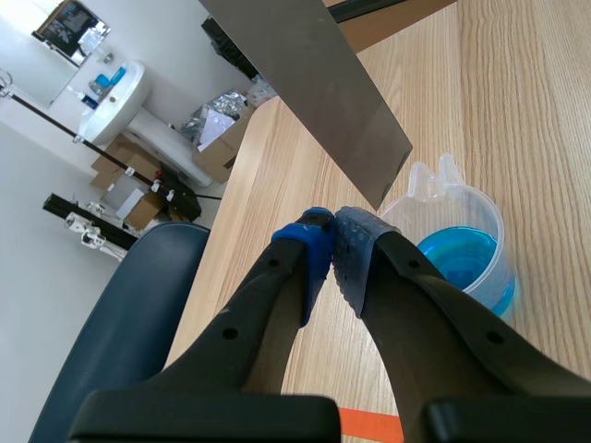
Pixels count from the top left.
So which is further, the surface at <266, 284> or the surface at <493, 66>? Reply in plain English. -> The surface at <493, 66>, by depth.
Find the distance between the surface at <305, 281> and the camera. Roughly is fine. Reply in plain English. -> Depth: 10 centimetres.
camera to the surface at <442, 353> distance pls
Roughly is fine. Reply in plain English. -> About 7 centimetres from the camera.
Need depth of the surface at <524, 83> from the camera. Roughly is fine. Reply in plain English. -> Around 36 centimetres.
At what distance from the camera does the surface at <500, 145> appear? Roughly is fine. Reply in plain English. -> The camera is 34 centimetres from the surface at <500, 145>.
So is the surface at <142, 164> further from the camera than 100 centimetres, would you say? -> Yes
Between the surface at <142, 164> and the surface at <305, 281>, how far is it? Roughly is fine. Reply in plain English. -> Around 233 centimetres.
